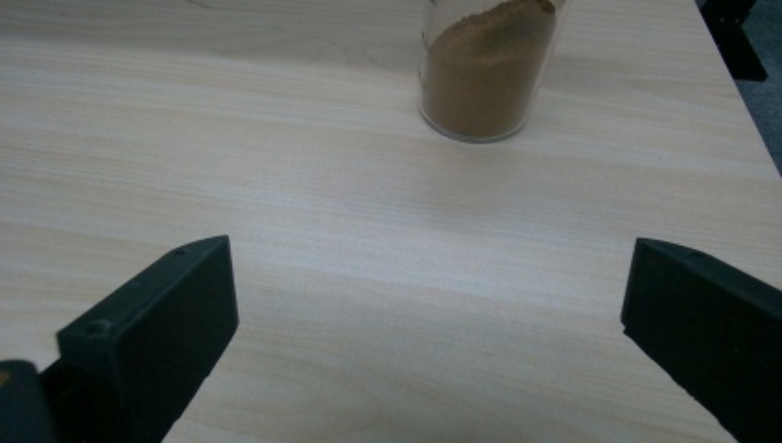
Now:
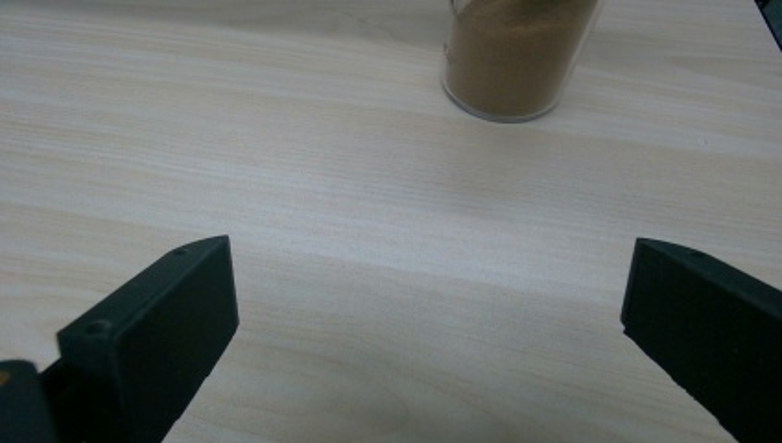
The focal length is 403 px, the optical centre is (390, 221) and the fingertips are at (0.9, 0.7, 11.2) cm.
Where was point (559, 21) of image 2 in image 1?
[518, 53]
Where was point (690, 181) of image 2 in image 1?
[645, 195]
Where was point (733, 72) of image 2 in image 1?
[686, 94]
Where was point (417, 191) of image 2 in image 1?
[394, 207]
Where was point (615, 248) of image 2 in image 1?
[574, 257]
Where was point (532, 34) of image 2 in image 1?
[493, 65]
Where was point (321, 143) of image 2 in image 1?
[306, 164]
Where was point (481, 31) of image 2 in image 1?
[449, 62]
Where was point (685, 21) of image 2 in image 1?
[642, 47]
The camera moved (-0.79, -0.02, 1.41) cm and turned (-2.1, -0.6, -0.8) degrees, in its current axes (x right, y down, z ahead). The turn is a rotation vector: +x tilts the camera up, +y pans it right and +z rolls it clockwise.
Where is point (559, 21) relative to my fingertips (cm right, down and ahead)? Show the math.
Match in image 1: (518, 53)
Lens distortion: small
With the camera's turn undone = (518, 53) rotated by (2.1, 0.6, 0.8) degrees = (527, 37)
Parallax in x = 527 - 559 = -32 px
Pixels from centre = 527 - 390 = 137 px
Depth = (focal length * move right - pixels from centre * move ahead) / parallax = (403 * (-0.79) - 137 * 1.41) / (-32) = (-318.37 - 193.17) / (-32) = -511.54 / (-32) = 16.0 cm
Right of the camera = (x - centre x) * depth / focal length = (559 - 390) * 16.0 / 403 = 6.7 cm
Down from the camera = (y - centre y) * depth / focal length = (21 - 221) * 16.0 / 403 = -7.9 cm
From the fingertips = (right, down, depth) - fingertips = (6.7, -7.9, 16.0) - (0.9, 0.7, 11.2) = (5.8, -8.6, 4.8) cm
Between the fingers? no
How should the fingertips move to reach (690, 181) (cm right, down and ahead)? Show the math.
Match in image 1: (645, 195)
Lens distortion: small
With the camera's turn undone = (645, 195) rotated by (2.1, 0.6, 0.8) degrees = (652, 184)
Parallax in x = 652 - 690 = -38 px
Pixels from centre = 652 - 390 = 262 px
Depth = (focal length * move right - pixels from centre * move ahead) / parallax = (403 * (-0.79) - 262 * 1.41) / (-38) = (-318.37 - 369.42) / (-38) = -687.79 / (-38) = 18.1 cm
Right of the camera: about 13.7 cm
Down from the camera: about -1.8 cm
From the fingertips = (right, down, depth) - fingertips = (13.7, -1.8, 18.1) - (0.9, 0.7, 11.2) = (12.8, -2.5, 6.9) cm
Between the fingers? no
